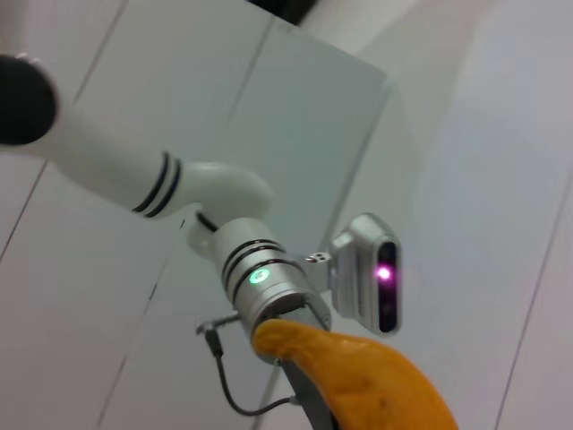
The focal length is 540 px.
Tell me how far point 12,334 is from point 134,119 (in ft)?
1.542

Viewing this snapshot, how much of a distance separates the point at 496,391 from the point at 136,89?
2.753 ft

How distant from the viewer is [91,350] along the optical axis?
3.484 feet

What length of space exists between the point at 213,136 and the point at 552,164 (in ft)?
2.189

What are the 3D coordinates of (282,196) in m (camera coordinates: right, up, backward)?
(-0.021, 0.042, -1.142)

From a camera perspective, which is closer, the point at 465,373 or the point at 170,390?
the point at 465,373

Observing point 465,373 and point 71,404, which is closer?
point 465,373

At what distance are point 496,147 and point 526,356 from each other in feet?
0.975

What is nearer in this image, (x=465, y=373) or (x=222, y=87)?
(x=465, y=373)

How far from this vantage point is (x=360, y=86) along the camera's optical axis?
1.174m

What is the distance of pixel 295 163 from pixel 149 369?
20.16 inches

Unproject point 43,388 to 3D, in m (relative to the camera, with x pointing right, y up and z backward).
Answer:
(-0.477, -0.329, -1.049)

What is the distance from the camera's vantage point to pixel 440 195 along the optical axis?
822 millimetres

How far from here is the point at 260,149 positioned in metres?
1.129

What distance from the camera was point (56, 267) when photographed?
1.048 m

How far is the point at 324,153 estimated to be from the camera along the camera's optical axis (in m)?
1.162

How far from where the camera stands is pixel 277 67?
113.5 cm

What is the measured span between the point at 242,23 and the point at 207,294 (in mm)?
559

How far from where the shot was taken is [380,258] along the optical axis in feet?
1.255

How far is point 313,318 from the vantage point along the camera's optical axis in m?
0.348

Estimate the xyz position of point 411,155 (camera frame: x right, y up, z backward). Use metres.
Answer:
(0.210, 0.108, -0.957)
